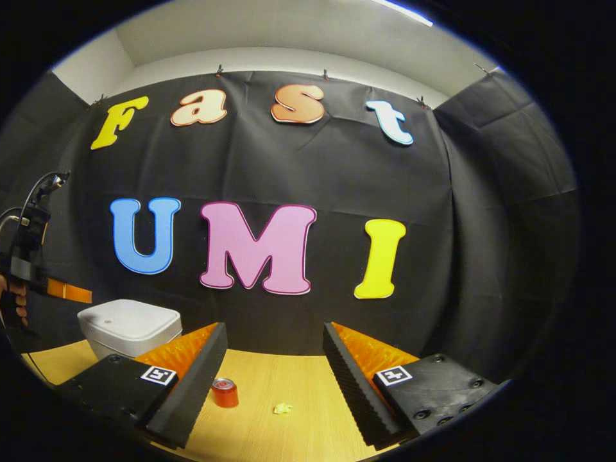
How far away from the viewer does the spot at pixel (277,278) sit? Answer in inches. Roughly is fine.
25
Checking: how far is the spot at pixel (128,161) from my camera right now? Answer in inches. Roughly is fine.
20
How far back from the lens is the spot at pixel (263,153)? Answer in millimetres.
631
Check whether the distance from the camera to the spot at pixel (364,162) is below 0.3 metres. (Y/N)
N
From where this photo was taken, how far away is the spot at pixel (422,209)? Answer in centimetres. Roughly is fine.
71
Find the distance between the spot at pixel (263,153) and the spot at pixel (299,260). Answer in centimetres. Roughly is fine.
42
